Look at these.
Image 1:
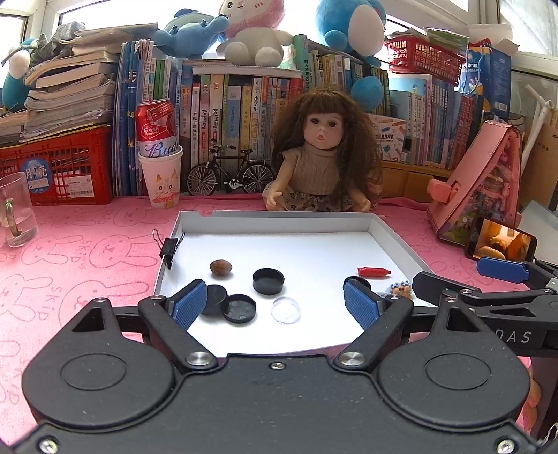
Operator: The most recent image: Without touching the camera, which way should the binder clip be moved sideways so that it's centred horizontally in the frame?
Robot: right
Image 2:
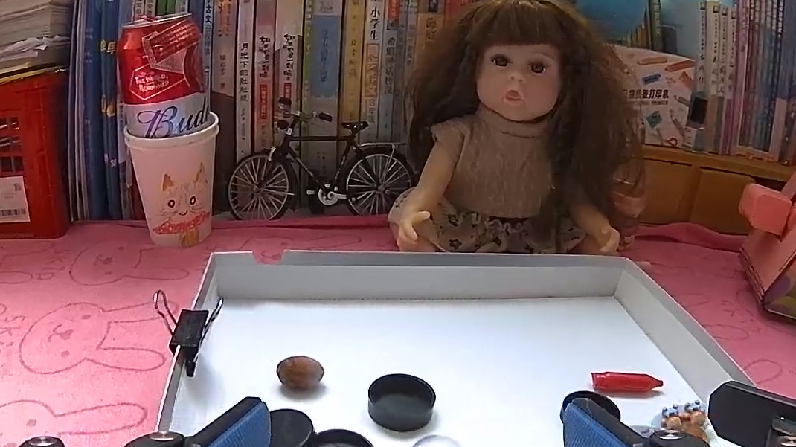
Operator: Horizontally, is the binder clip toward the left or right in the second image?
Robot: left
